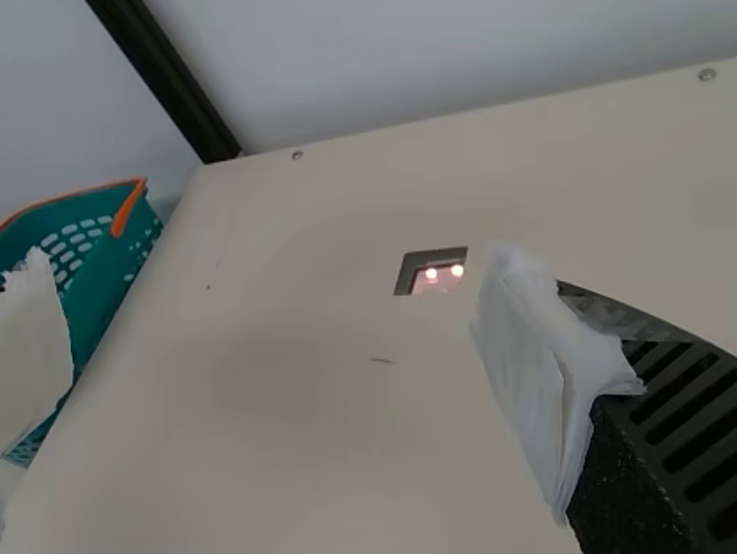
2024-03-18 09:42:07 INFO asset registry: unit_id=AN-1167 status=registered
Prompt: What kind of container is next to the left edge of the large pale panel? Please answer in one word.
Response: Basket

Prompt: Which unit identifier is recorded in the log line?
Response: AN-1167

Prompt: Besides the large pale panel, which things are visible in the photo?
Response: A teal basket with an orange rim, white sheet-like coverings, a black slotted part and a small opening with two bright spots are visible.

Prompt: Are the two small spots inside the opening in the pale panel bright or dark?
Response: The two small spots are bright.

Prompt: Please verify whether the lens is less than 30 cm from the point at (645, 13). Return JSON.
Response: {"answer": false}

